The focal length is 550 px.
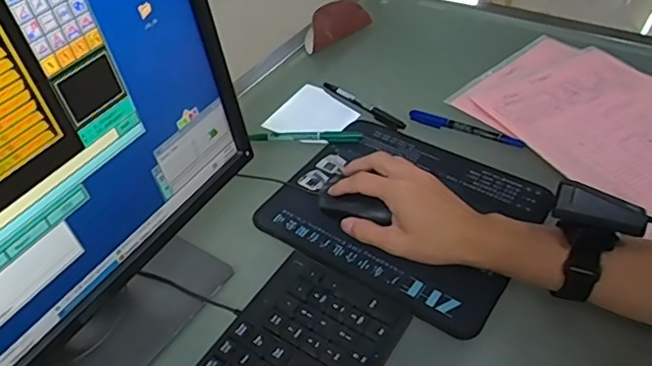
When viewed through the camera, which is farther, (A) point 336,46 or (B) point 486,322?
(A) point 336,46

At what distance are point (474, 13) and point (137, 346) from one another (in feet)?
2.296

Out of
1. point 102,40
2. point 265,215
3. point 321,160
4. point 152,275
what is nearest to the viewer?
point 102,40

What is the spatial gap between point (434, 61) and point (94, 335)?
0.695 meters

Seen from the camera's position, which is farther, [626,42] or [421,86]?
[421,86]

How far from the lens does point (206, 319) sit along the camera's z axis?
1.621 ft

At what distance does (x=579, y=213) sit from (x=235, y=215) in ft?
1.090

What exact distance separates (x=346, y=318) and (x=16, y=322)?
246mm

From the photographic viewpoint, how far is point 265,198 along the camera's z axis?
1.990ft

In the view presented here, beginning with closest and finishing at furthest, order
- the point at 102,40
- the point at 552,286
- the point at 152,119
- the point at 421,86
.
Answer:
the point at 102,40
the point at 152,119
the point at 552,286
the point at 421,86

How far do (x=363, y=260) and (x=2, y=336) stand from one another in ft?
0.997

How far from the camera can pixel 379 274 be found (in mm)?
522

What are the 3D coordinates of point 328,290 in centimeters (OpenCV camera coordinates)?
(0.2, 9.5, 48.8)

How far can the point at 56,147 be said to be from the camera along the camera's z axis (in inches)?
14.44

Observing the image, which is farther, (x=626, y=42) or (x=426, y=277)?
(x=626, y=42)

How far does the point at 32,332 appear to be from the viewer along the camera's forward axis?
389mm

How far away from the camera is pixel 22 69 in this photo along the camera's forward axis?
1.086 feet

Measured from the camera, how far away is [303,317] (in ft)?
1.541

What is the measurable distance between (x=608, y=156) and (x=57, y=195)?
549 mm

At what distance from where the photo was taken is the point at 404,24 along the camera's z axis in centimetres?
93.7

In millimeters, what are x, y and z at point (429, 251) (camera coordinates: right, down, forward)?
(95, 62, 504)

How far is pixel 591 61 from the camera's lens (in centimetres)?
73.9

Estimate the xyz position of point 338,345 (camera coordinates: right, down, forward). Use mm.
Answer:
(10, 133, 451)
